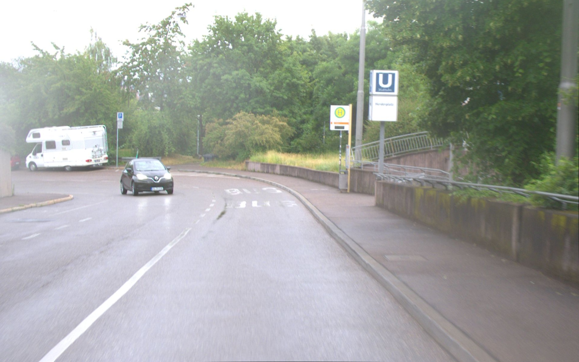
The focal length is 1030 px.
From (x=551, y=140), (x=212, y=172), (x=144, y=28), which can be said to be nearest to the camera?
(x=551, y=140)

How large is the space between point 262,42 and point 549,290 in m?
58.2

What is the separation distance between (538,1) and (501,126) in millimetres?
2364

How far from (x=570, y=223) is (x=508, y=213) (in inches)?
111

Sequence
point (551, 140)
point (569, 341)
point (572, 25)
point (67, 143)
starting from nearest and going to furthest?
1. point (569, 341)
2. point (572, 25)
3. point (551, 140)
4. point (67, 143)

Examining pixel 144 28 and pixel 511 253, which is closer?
pixel 511 253

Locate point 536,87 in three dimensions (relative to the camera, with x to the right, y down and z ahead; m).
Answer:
(4.40, -1.57, 18.23)

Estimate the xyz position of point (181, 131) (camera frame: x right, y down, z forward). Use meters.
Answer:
(-7.57, -3.25, 73.45)

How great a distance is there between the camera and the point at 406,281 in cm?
1249

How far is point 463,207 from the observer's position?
18103 millimetres

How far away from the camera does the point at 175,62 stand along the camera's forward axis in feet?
242

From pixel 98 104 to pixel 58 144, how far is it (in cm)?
578

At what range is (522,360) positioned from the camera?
7463mm

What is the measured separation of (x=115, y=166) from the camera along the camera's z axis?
70.7 m

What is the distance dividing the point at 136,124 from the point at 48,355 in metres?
71.9

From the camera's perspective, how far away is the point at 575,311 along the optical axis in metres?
9.94

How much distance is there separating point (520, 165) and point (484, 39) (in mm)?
2273

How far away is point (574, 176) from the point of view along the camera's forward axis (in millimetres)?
12582

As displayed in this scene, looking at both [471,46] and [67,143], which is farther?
[67,143]

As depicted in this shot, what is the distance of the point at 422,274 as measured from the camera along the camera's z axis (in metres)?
12.9

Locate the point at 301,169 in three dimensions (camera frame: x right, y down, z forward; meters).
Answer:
(0.71, -0.37, 53.41)

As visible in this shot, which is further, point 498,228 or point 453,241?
point 453,241

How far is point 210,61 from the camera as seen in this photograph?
6903cm
